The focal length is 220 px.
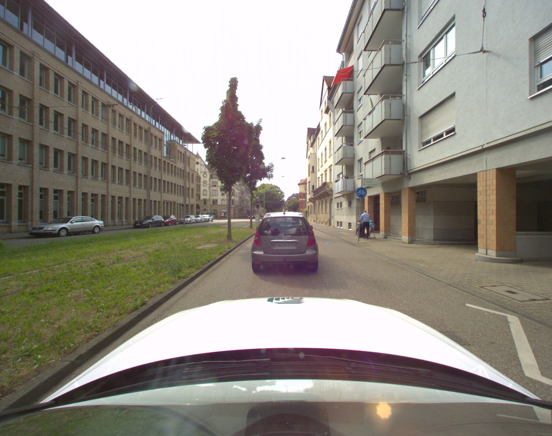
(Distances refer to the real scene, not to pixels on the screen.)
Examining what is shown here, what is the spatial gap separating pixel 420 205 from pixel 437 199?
114 centimetres

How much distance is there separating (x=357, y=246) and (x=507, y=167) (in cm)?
610

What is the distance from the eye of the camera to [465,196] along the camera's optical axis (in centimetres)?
1091

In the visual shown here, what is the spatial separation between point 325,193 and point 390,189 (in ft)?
54.9

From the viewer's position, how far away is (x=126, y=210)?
95.8ft

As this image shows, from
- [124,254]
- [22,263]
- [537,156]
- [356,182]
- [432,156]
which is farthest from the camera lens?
[356,182]

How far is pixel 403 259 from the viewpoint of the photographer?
753 centimetres

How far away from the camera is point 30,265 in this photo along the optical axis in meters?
6.44

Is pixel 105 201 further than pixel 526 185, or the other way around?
pixel 105 201

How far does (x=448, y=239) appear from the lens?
11.0 meters

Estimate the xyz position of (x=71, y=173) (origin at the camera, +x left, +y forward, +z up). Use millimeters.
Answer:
(19508, 21700, 4239)

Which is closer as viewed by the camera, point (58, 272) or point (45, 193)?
point (58, 272)

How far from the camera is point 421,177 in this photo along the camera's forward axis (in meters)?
9.86

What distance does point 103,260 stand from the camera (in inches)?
280

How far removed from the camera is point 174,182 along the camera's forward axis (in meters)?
41.1

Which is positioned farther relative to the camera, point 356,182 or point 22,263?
point 356,182

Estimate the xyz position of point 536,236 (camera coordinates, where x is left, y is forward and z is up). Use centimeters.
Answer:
(-786, 646, -56)

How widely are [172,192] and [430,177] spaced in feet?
132

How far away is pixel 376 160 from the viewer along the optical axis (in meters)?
12.0

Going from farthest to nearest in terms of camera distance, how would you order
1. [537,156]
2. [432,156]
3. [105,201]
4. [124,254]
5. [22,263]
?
[105,201] → [432,156] → [124,254] → [22,263] → [537,156]

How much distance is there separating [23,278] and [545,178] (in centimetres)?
1841

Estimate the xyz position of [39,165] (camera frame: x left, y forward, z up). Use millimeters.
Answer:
(19131, 18439, 4179)

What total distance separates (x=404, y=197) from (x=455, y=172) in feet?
11.1
